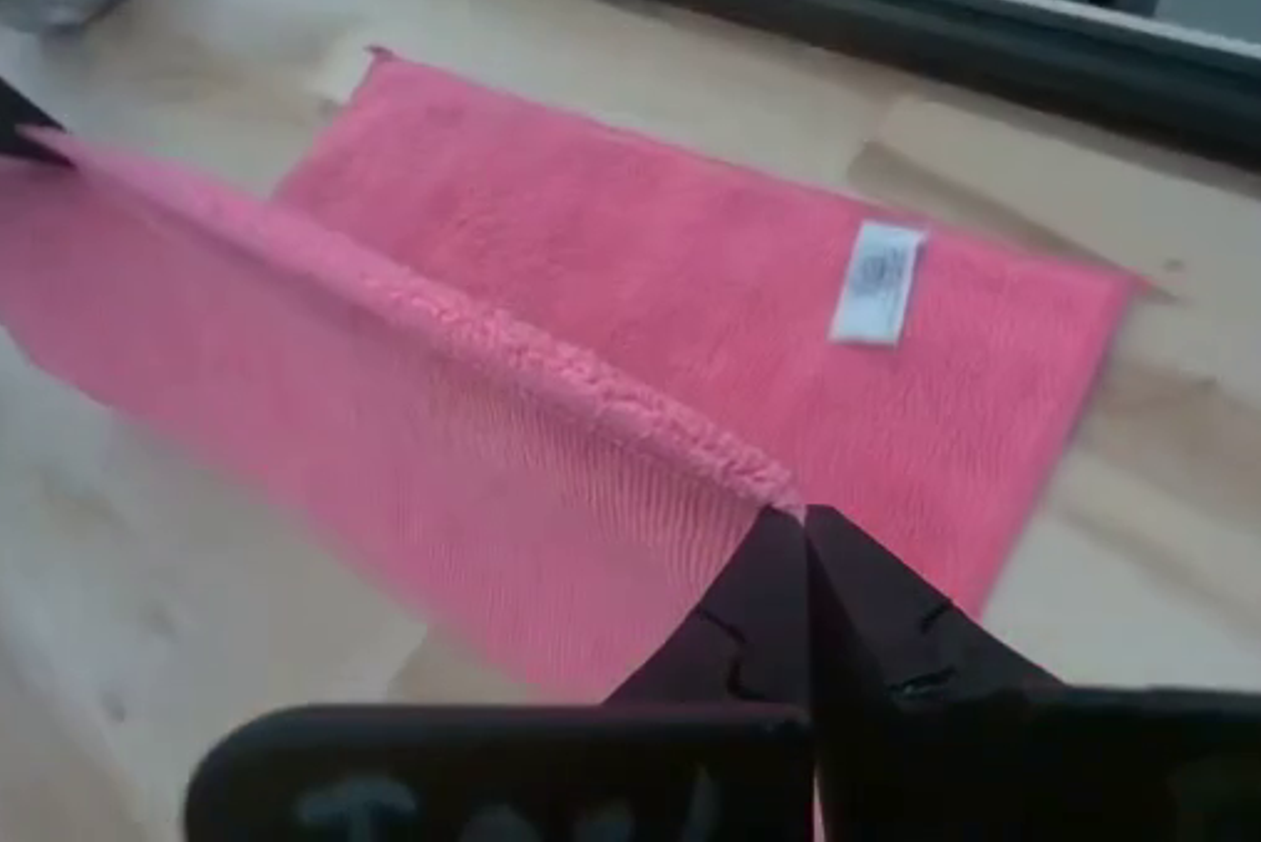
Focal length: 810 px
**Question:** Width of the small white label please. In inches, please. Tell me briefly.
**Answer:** The small white label is roughly 0.8 inches across.

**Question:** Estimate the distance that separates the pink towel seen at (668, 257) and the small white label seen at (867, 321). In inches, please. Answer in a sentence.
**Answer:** The actual distance between the pink towel seen at (668, 257) and the small white label seen at (867, 321) is close to 2.7 inches.

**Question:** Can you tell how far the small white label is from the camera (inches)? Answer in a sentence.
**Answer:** From the viewpoint of this photo, the small white label is 9.2 inches away.

